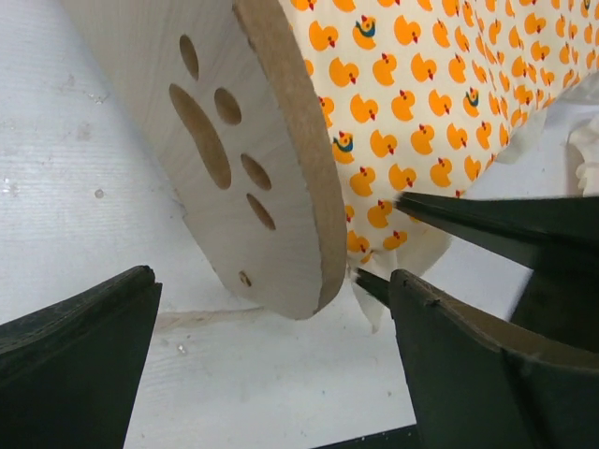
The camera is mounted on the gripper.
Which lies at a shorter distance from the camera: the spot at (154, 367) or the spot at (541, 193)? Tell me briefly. The spot at (154, 367) is in front.
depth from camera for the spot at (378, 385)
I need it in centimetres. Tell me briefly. The camera is 41.5 cm from the spot at (378, 385).
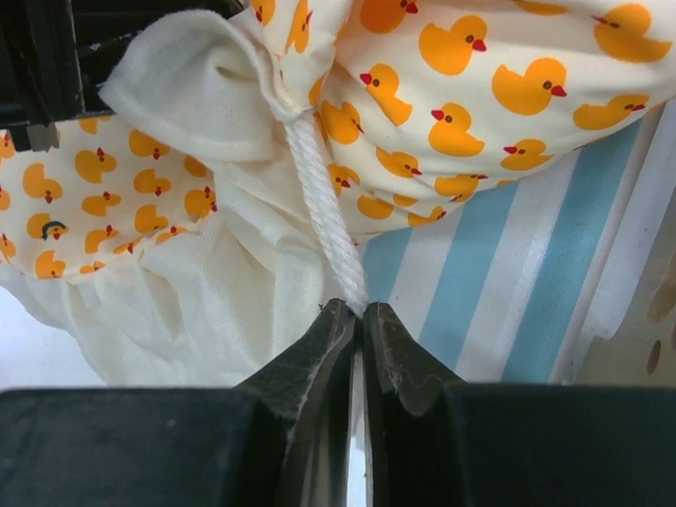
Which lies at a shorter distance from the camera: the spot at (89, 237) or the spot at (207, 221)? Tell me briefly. The spot at (207, 221) is in front.
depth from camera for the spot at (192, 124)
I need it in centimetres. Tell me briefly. The camera is 14.8 cm from the spot at (192, 124).
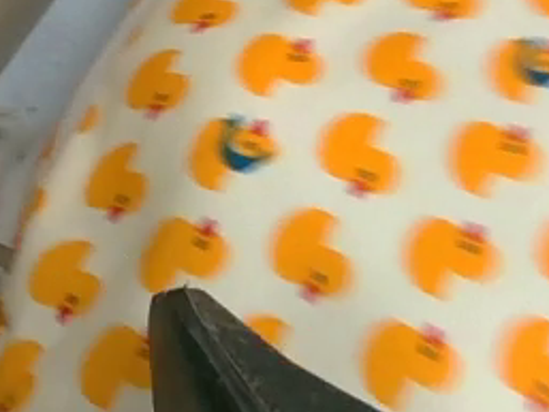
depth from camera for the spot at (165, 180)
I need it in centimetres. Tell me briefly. The camera is 17.7 cm from the spot at (165, 180).
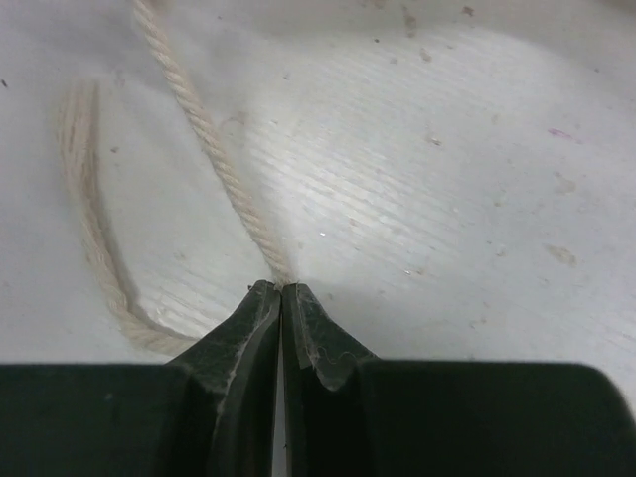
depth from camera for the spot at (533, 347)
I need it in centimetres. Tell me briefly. The camera is 14.6 cm from the spot at (533, 347).
